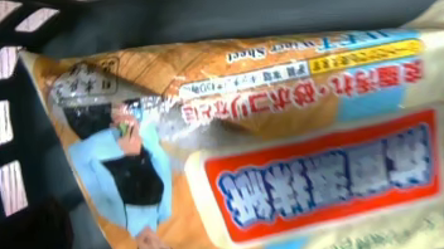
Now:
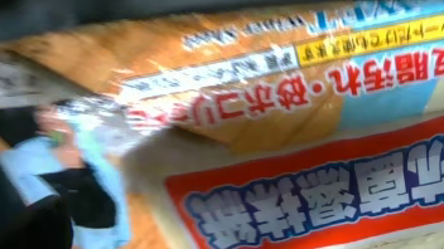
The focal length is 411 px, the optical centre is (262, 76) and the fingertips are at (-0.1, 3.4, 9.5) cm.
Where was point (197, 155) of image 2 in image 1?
[231, 141]
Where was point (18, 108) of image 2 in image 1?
[95, 106]
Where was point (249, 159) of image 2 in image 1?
[270, 144]
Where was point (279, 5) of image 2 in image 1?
[293, 33]
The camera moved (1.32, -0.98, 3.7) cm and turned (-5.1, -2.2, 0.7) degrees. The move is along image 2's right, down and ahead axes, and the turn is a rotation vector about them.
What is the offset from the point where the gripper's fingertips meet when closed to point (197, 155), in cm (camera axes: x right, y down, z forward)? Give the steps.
Same point in image 1: (231, 141)
Lens distortion: small
Without the rotation = (231, 141) rotated by (5.1, 2.2, -0.7) degrees = (248, 104)
Parallax in x = 248 - 197 = 51 px
Pixels from centre = 248 - 262 = -14 px
Depth = (focal length · move right - pixels from centre · move ahead) / parallax = (411 · 1.32 - (-14) · 3.7) / 51 = (542.52 - (-51.8)) / 51 = 594.32 / 51 = 11.7 cm
Right of the camera = (x - centre x) · depth / focal length = (197 - 262) · 11.7 / 411 = -1.9 cm
Down from the camera = (y - centre y) · depth / focal length = (155 - 76) · 11.7 / 411 = 2.2 cm
From the fingertips = (right, down, depth) - fingertips = (-1.9, 2.2, 11.7) - (-0.1, 3.4, 9.5) = (-1.8, -1.2, 2.2) cm
Between the fingers? no
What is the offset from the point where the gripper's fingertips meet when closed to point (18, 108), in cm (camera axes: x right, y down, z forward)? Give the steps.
Same point in image 1: (95, 106)
Lens distortion: small
Without the rotation = (95, 106) rotated by (5.1, 2.2, -0.7) degrees = (114, 71)
Parallax in x = 114 - 18 = 96 px
Pixels from centre = 114 - 262 = -148 px
Depth = (focal length · move right - pixels from centre · move ahead) / parallax = (411 · 1.32 - (-148) · 3.7) / 96 = (542.52 - (-547.6)) / 96 = 1090.12 / 96 = 11.4 cm
Right of the camera = (x - centre x) · depth / focal length = (18 - 262) · 11.4 / 411 = -6.8 cm
Down from the camera = (y - centre y) · depth / focal length = (108 - 76) · 11.4 / 411 = 0.9 cm
From the fingertips = (right, down, depth) - fingertips = (-6.8, 0.9, 11.4) - (-0.1, 3.4, 9.5) = (-6.7, -2.5, 1.9) cm
Between the fingers? no
